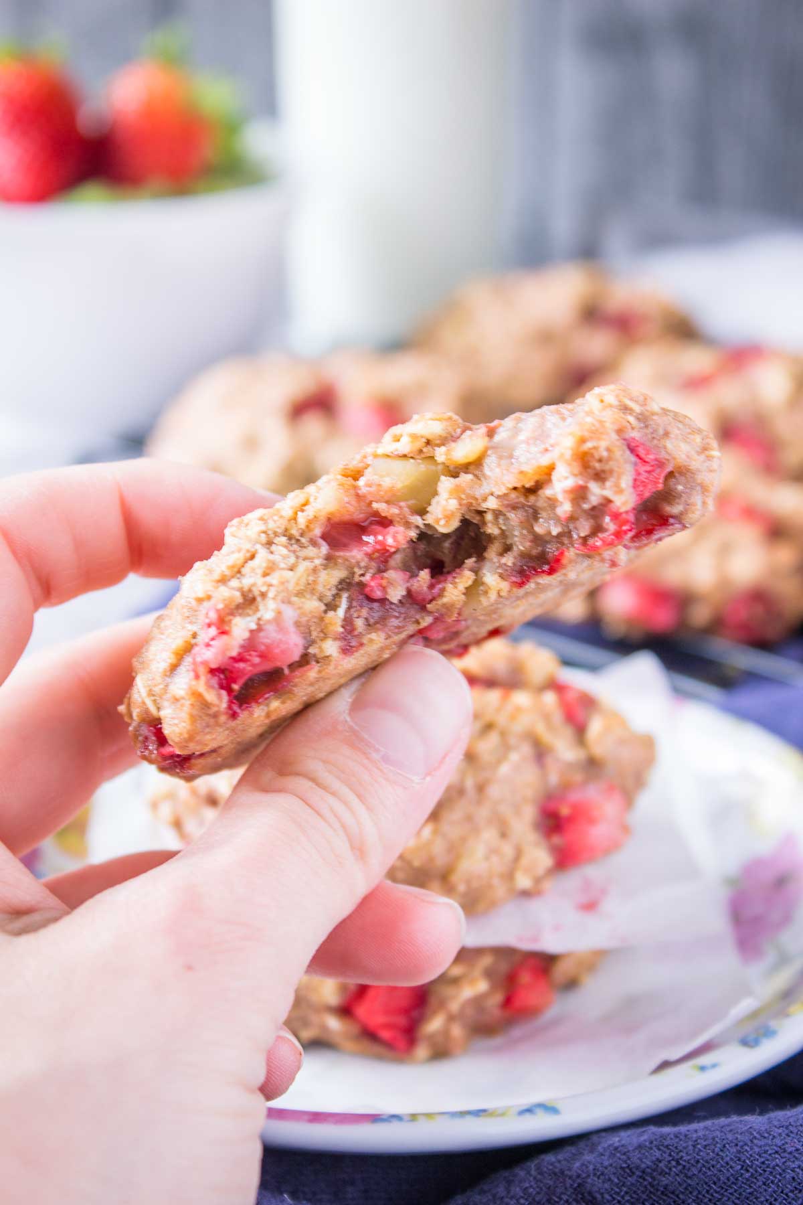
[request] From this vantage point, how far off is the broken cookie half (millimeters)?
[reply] Approx. 202 mm.
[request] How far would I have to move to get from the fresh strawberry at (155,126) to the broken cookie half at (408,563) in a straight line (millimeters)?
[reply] Approx. 309 mm.
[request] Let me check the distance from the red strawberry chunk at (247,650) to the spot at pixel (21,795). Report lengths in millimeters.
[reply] Approx. 57 mm.
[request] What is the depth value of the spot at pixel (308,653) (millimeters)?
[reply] Approx. 194 mm.
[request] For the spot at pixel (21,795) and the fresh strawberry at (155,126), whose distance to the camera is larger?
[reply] The fresh strawberry at (155,126).
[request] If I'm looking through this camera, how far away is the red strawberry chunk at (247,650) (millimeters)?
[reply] Approx. 189 mm.
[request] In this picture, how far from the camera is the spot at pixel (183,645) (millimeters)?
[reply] Approx. 192 mm.
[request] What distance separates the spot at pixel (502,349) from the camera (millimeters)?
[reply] Approx. 489 mm.
